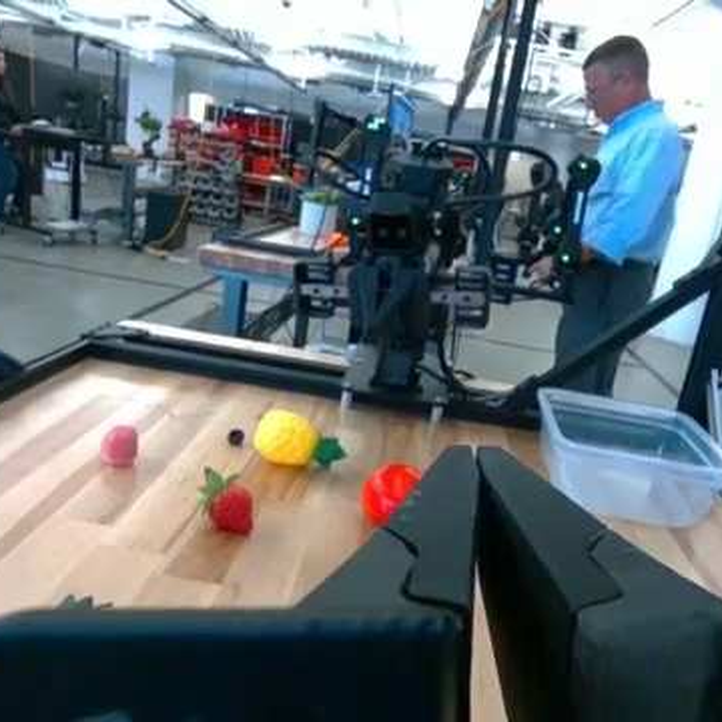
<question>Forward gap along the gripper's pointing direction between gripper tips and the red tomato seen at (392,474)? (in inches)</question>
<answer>~13.9in</answer>
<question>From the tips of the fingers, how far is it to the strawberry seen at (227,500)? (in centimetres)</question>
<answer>~39.6cm</answer>
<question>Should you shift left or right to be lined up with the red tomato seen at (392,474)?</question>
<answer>Left</answer>
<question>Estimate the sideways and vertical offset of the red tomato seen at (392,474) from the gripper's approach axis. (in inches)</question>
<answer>Left: 1.5in / down: 7.7in</answer>
